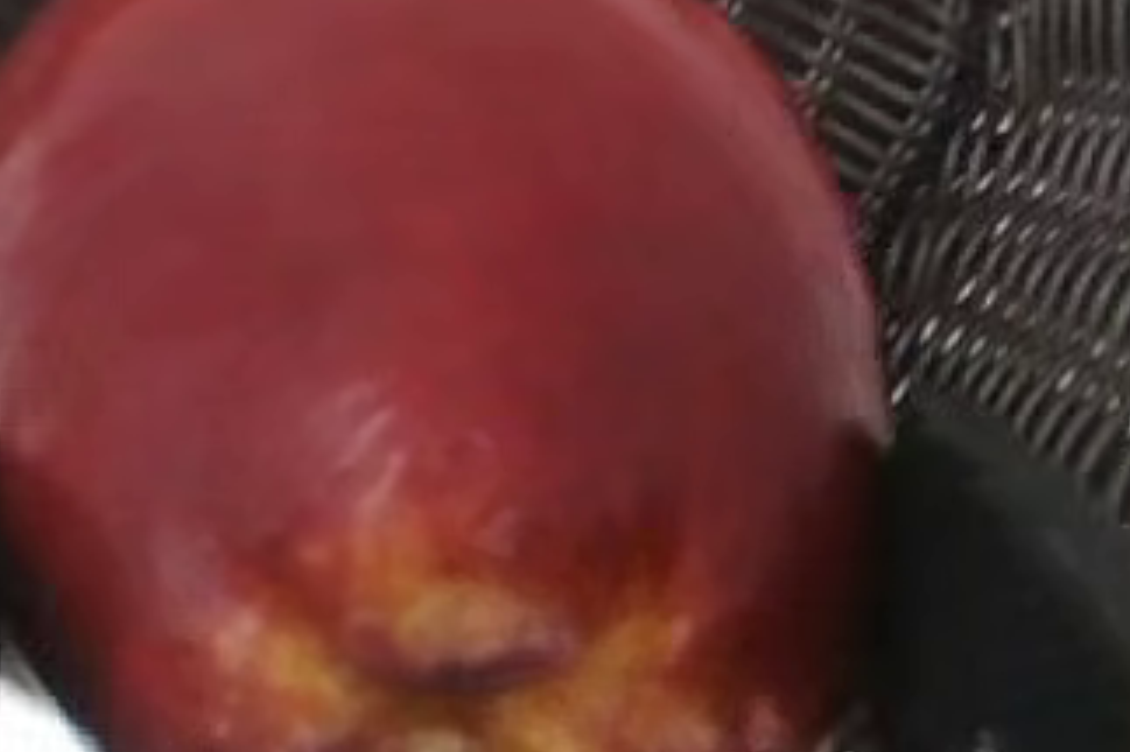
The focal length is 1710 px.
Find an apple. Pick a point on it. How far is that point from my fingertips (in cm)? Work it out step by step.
Where the fingertips would meet: pixel (438, 544), depth ≈ 12.1 cm
Apple: pixel (414, 355), depth ≈ 9.6 cm
Ahead = object depth − fingertip depth = 9.6 − 12.1 = -2.5 cm
Right of the fingertips ≈ -0.1 cm
Down from the fingertips ≈ -1.6 cm
Straight-line distance = √(ahead² + right² + down²) = √((-2.5)² + (-0.1)² + (-1.6)²) = 3.0 cm
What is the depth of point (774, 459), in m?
0.105
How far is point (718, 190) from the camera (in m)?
0.110
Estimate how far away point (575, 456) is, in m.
0.096
